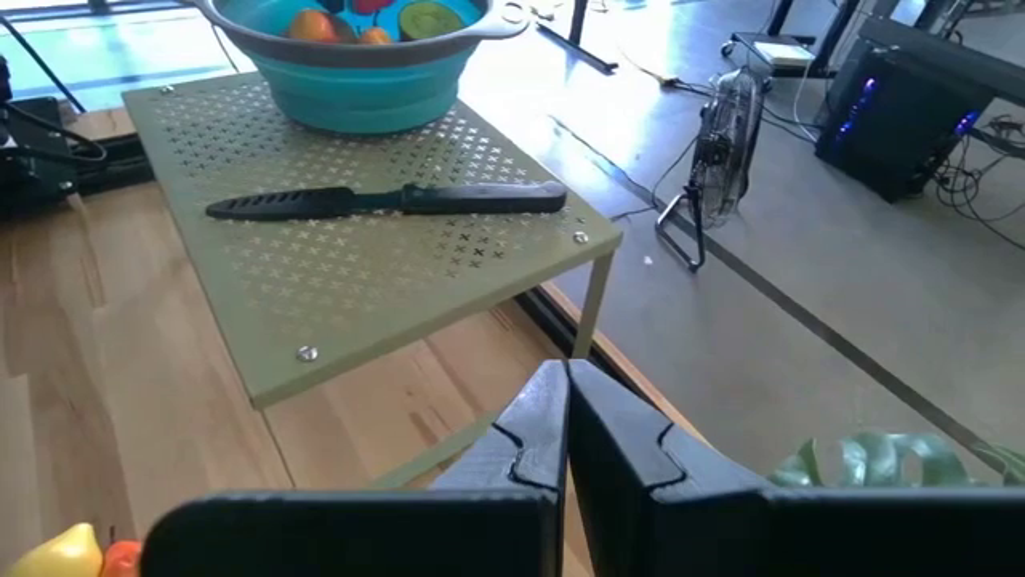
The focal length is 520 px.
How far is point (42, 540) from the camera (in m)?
0.307
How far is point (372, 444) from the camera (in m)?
0.373
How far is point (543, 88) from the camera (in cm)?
281.0
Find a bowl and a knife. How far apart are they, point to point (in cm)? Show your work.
Bowl: at (354, 88), depth ≈ 32.6 cm
Knife: at (486, 199), depth ≈ 32.9 cm
Gap in the image plane ≈ 10.9 cm
Depth gap = 32.9 - 32.6 = 0.3 cm
Total distance = sqrt(gap in the image plane^2 + depth gap^2) = sqrt(10.9^2 + 0.3^2) = 10.9 cm
